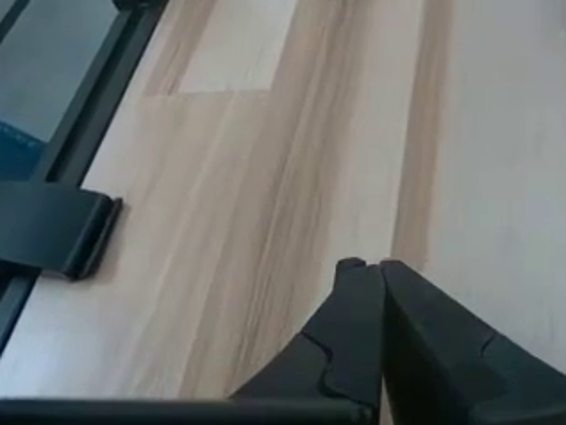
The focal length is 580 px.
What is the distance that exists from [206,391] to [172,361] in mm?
12

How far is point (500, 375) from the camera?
0.06 m

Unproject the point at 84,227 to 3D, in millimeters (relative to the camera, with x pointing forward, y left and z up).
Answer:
(160, 53, -4)

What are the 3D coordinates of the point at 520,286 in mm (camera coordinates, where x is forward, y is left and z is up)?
(118, -49, -15)

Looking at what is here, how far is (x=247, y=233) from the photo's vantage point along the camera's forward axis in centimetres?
14.8

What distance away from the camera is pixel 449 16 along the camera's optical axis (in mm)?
167

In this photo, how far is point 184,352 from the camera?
135 mm

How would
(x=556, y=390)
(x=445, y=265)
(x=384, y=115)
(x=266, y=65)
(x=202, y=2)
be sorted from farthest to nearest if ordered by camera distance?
1. (x=202, y=2)
2. (x=266, y=65)
3. (x=384, y=115)
4. (x=445, y=265)
5. (x=556, y=390)

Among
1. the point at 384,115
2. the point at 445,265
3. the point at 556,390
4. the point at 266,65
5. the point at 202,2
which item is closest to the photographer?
the point at 556,390

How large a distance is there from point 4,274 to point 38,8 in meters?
1.98

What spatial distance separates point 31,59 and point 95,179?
175.4cm

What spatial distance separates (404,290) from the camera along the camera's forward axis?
90mm

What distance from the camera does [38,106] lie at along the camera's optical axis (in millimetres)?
1590

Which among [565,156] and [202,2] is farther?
[202,2]

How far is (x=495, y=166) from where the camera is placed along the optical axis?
0.14 meters

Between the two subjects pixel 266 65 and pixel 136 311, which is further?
pixel 266 65

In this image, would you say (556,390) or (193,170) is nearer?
(556,390)

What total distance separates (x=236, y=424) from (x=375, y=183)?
113mm

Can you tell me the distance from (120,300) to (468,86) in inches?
4.17

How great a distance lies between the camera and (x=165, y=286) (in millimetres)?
147

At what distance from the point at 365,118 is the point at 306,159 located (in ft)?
0.07

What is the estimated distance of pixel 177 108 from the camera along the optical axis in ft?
0.60

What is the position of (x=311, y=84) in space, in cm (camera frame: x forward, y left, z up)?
(17.0, -0.9, 3.8)
